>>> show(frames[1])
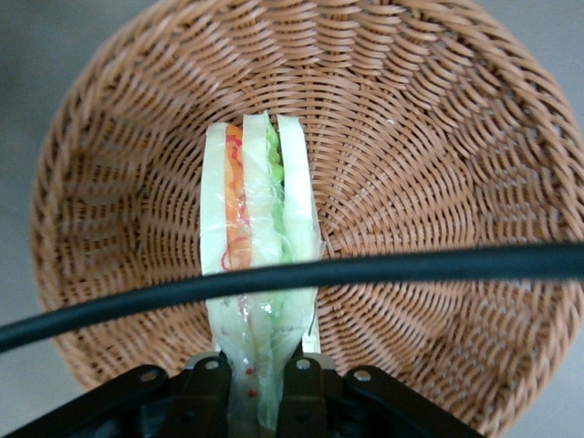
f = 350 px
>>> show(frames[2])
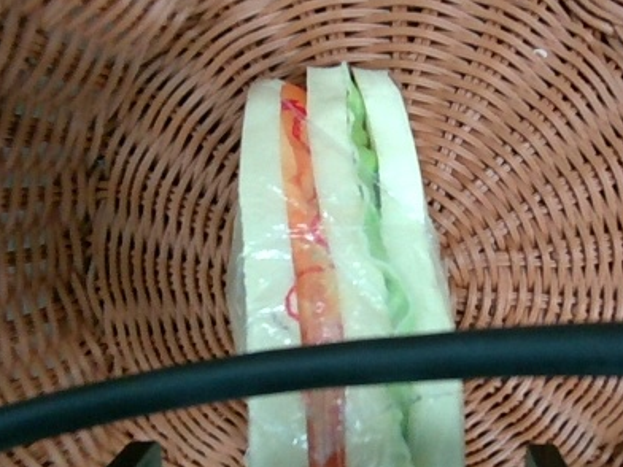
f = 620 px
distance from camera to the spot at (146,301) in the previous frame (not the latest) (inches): 4.4
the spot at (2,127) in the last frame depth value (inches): 7.9
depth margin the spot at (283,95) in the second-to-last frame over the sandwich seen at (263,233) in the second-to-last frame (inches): 2.7
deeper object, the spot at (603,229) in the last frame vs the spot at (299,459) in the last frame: spot at (603,229) in the last frame
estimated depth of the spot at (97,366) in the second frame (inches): 9.3
